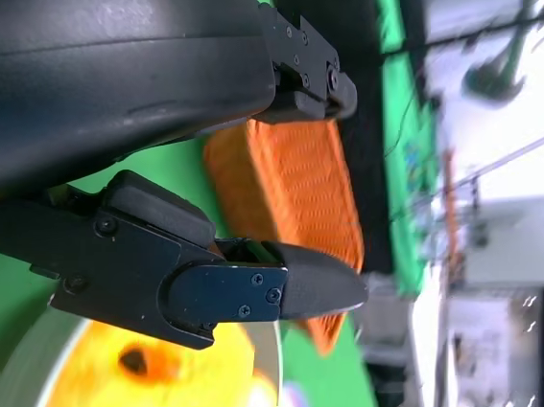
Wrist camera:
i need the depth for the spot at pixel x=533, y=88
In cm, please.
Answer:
Approx. 162 cm.
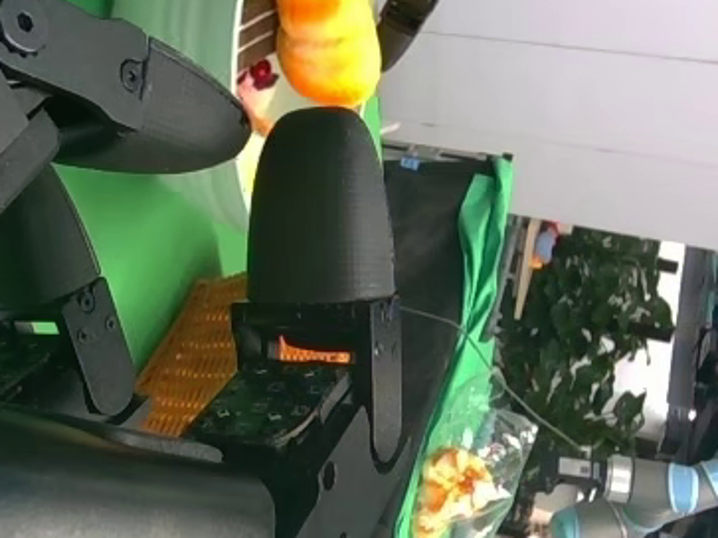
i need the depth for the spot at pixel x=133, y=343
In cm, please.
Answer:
Approx. 45 cm.
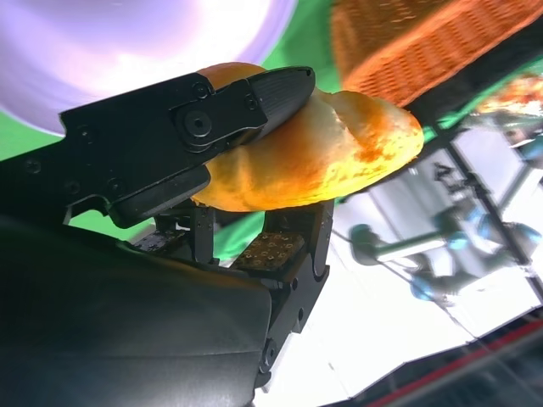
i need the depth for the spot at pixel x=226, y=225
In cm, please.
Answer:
Approx. 88 cm.
